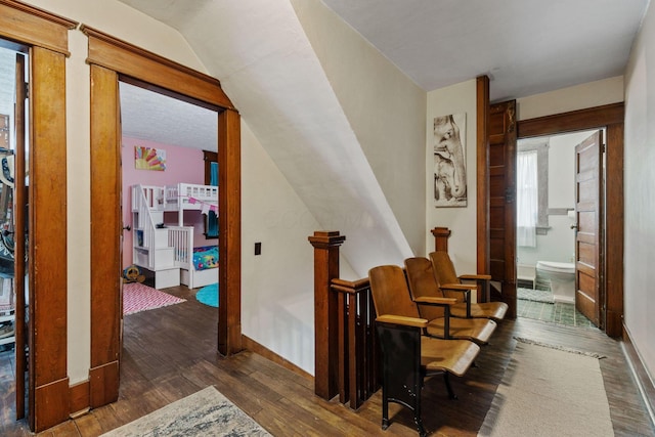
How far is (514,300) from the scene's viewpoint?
3.46 m

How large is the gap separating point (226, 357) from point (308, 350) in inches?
41.5

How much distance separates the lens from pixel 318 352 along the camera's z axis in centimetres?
190

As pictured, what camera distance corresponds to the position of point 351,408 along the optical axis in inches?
70.2

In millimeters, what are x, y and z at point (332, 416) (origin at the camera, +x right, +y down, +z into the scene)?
(26, 1131, 1719)

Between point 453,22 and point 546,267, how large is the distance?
380 cm

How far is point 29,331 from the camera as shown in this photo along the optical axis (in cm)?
162

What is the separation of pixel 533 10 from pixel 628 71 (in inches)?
55.6

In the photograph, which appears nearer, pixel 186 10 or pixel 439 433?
pixel 439 433

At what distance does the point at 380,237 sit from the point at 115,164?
2.28 m

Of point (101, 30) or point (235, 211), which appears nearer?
point (101, 30)

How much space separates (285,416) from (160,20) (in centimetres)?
262

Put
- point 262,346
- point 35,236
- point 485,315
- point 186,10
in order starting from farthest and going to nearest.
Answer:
1. point 262,346
2. point 485,315
3. point 186,10
4. point 35,236

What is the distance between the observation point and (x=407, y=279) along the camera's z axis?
227 cm

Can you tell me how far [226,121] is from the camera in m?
2.42

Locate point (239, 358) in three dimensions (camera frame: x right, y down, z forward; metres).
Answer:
(-0.70, 1.12, 2.39)

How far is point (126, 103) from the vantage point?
12.2 feet

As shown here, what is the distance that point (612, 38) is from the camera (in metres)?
2.30

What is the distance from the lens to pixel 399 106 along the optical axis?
281 centimetres

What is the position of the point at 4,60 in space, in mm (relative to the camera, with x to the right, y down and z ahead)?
(-2768, -1351, 2574)

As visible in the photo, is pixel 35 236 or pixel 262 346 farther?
pixel 262 346

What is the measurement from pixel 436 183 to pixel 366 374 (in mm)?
2132

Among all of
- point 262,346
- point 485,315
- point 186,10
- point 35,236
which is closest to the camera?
point 35,236
